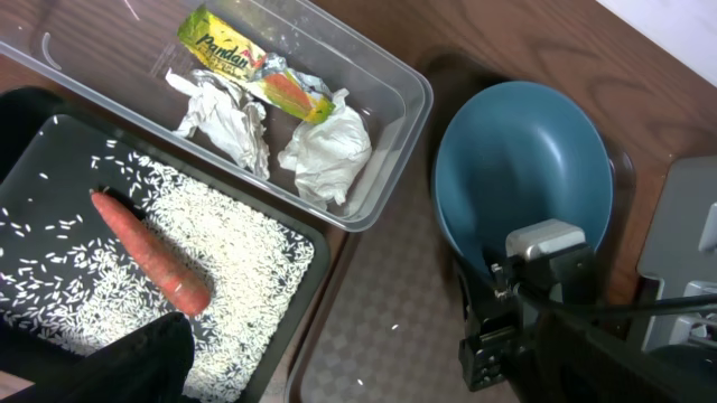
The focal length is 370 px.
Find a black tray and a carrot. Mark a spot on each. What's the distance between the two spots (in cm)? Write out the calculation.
Black tray: pixel (30, 106), depth ≈ 27.3 cm
Carrot: pixel (173, 278), depth ≈ 29.2 cm
Difference across the image ≈ 16.6 cm
Depth difference = 29.2 - 27.3 = 1.9 cm
Straight-line distance = √(difference across the image² + depth difference²) = √(16.6² + 1.9²) = 16.7 cm
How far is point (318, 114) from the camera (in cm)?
29.0
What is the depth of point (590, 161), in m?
0.390
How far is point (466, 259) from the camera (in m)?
0.322
